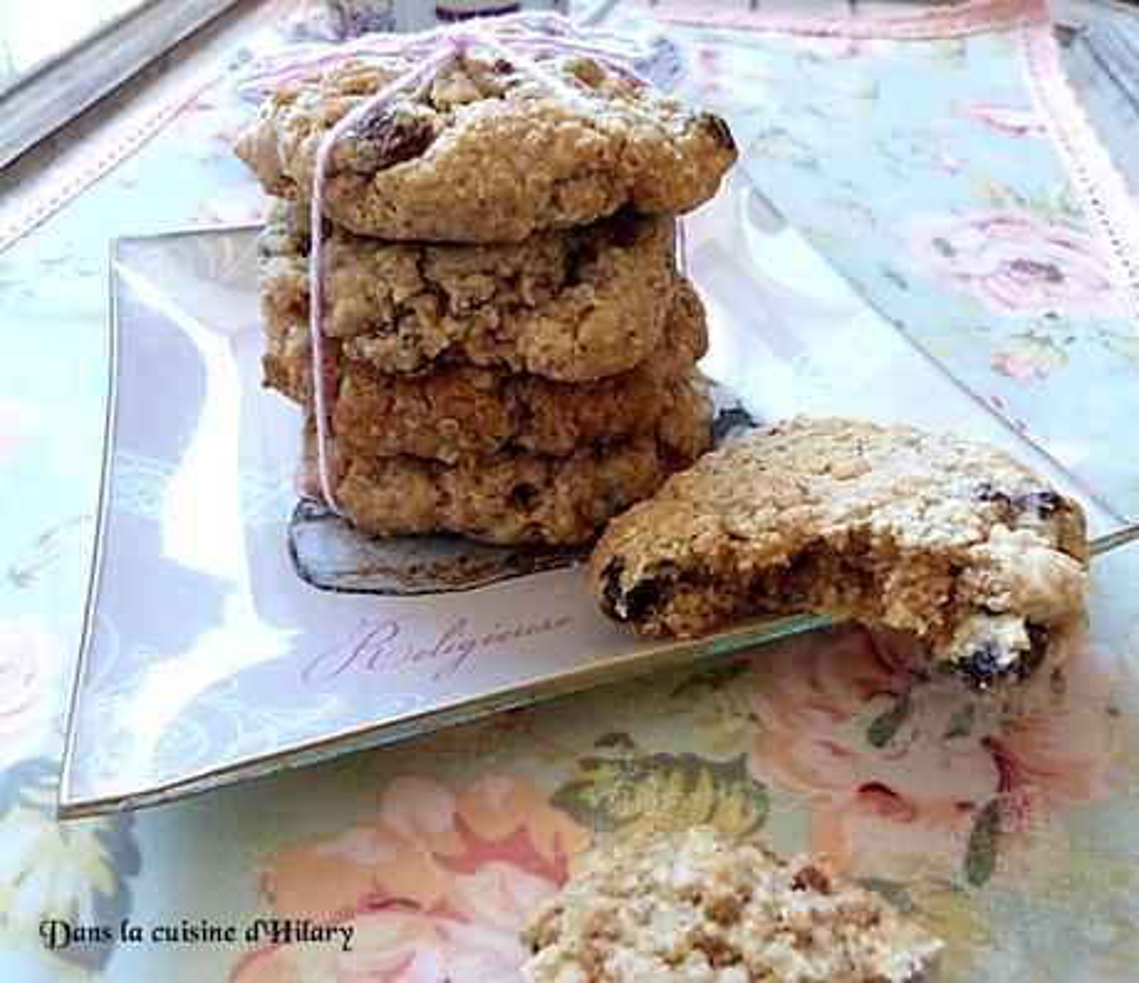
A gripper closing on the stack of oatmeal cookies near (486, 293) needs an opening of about 8 cm.
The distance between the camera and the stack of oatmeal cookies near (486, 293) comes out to 32 cm.
